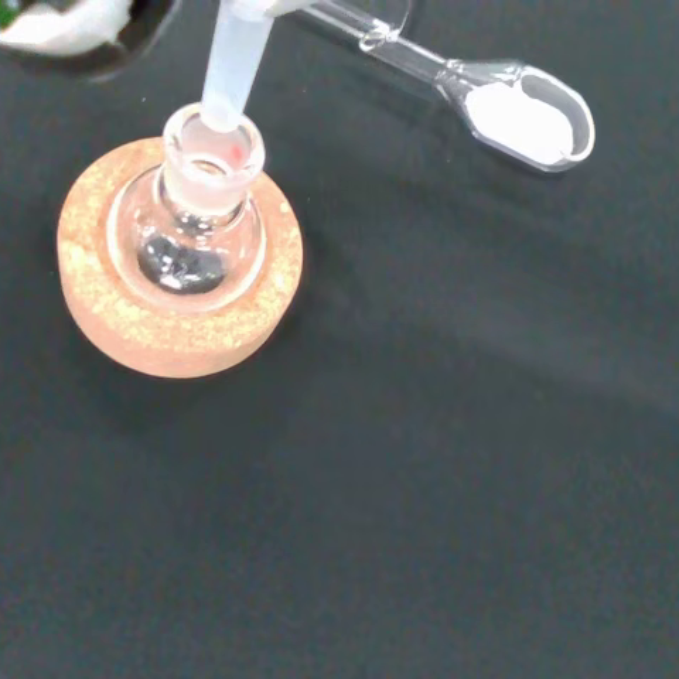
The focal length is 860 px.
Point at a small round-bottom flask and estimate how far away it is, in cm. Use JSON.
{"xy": [186, 236], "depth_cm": 26.1}
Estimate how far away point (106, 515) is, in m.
0.280
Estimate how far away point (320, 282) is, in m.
0.328
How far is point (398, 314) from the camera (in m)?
0.334
